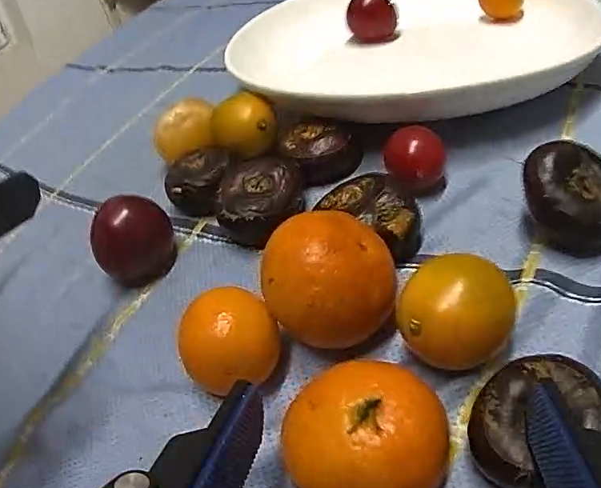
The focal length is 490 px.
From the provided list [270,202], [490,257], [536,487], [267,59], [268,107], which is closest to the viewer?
[536,487]

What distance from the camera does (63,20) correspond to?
1.261 meters

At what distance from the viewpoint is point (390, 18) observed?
0.325 meters

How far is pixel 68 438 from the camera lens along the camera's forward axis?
172 mm

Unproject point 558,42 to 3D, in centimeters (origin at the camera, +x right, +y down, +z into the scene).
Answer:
(16.7, -13.9, 27.7)

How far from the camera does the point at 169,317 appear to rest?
8.09 inches

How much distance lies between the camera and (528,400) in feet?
0.346

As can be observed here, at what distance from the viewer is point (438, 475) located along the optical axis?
0.362ft

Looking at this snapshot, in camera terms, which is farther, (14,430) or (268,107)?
(268,107)

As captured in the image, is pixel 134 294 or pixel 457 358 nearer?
pixel 457 358

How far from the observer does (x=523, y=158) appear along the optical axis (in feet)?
0.708

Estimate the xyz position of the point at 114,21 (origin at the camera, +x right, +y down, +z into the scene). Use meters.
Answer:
(-0.627, -0.707, 1.401)

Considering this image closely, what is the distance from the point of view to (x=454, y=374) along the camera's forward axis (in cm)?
14.8

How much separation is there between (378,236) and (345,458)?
79mm

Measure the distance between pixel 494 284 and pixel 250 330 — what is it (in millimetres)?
76

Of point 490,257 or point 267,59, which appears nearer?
point 490,257

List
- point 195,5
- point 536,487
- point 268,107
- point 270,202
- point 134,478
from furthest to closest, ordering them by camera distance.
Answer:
1. point 195,5
2. point 268,107
3. point 270,202
4. point 536,487
5. point 134,478

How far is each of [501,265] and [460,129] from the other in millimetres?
98

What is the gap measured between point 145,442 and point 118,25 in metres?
1.575

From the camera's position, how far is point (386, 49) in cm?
32.4

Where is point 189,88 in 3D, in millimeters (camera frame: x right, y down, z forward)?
(-94, -125, 382)

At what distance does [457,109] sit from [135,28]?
21.28 inches
